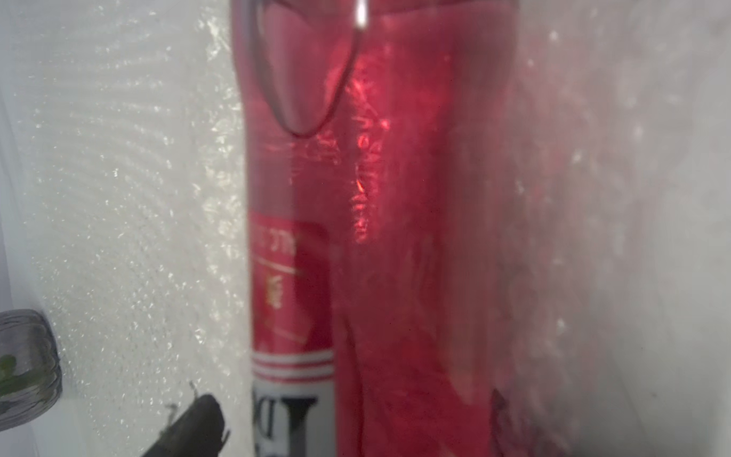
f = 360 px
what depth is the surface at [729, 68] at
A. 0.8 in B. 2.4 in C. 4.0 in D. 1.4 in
B

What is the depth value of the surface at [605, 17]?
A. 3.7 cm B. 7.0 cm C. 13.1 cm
B

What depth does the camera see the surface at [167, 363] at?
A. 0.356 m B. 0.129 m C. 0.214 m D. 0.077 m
C

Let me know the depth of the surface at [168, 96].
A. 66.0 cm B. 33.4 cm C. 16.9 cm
C

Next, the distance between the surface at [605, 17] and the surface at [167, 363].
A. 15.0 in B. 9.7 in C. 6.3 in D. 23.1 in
B

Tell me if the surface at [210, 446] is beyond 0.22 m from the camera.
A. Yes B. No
B

